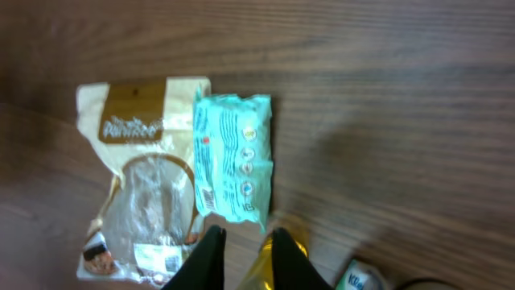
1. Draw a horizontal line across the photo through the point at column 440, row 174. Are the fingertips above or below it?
below
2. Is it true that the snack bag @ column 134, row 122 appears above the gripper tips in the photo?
yes
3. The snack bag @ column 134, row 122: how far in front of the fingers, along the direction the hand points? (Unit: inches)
6.4 inches
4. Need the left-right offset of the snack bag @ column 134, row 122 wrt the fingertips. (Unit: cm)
left by 11.7 centimetres
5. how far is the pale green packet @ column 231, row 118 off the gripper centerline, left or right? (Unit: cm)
left by 2.0 centimetres
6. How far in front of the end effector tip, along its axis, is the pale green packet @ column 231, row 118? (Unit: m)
0.125 metres
